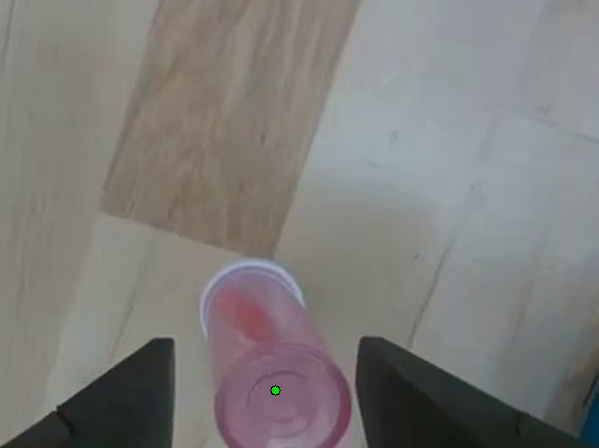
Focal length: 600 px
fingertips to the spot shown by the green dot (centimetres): 1.7
